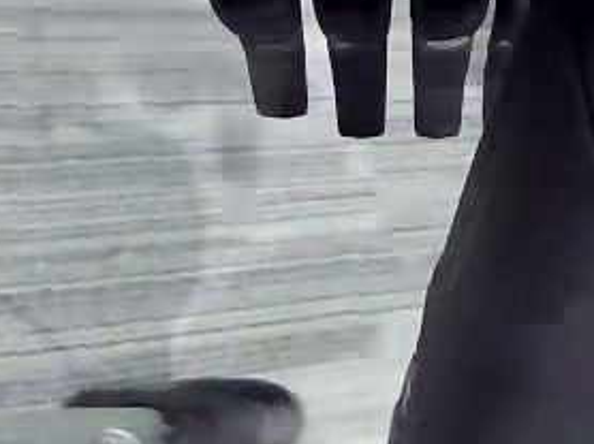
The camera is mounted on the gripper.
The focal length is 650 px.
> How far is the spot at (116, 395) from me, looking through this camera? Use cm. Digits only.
59.1
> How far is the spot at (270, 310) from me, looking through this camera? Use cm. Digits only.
59.7
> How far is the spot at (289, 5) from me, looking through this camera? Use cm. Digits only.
12.3
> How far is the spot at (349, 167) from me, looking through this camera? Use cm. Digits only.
60.9
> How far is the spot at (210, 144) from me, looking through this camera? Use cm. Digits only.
61.5
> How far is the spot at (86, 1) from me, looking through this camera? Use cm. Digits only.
63.4
